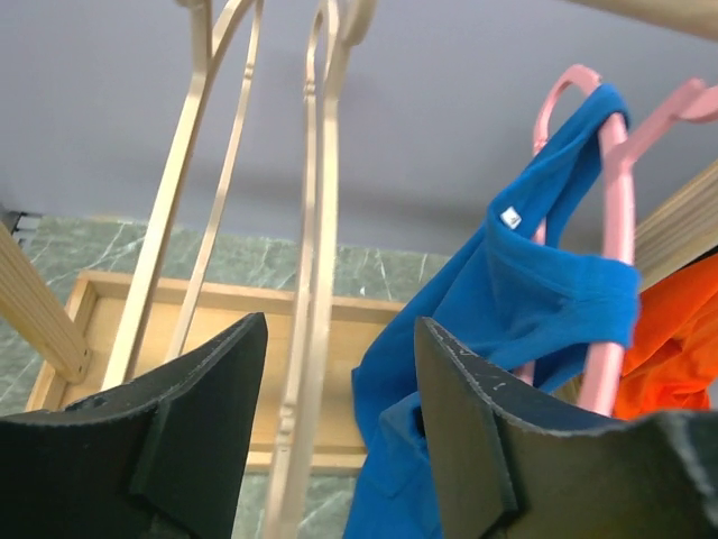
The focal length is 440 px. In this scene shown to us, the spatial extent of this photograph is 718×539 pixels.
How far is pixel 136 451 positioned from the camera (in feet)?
0.21

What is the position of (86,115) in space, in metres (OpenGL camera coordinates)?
(-0.344, 0.200, -0.552)

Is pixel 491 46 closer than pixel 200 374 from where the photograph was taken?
No

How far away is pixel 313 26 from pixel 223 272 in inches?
15.27

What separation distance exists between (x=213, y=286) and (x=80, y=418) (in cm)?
58.3

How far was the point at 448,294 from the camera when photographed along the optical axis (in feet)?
1.41

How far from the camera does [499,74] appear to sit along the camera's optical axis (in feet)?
1.76

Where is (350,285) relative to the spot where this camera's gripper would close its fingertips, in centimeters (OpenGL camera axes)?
(-0.6, -0.5, -59.0)

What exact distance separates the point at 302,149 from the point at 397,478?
443mm

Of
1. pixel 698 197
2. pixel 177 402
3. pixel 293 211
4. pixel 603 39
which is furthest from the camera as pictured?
pixel 293 211

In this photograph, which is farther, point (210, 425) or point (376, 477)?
point (376, 477)

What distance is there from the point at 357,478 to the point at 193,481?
53.8 cm

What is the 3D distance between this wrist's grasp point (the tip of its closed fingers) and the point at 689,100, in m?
0.22

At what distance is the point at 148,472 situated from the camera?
68mm

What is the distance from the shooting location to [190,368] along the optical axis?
0.10m

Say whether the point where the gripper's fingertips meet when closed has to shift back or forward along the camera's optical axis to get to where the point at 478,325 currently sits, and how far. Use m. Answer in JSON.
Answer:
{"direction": "forward", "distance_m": 0.221}

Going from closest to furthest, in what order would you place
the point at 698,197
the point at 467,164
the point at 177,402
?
1. the point at 177,402
2. the point at 698,197
3. the point at 467,164

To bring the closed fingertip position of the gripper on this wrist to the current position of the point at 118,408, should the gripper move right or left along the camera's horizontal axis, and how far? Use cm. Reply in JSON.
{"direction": "left", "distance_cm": 3.3}

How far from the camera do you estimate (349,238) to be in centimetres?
77.7

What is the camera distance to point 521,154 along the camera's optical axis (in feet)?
2.10

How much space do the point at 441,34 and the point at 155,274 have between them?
456mm

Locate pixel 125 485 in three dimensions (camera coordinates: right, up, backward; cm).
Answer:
(-3.4, -3.1, -6.4)

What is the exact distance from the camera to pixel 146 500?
70 mm

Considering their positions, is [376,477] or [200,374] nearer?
[200,374]

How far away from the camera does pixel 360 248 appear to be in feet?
2.58

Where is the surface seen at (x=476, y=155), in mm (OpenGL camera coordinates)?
(173, 170, -639)

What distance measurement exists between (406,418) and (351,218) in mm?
388
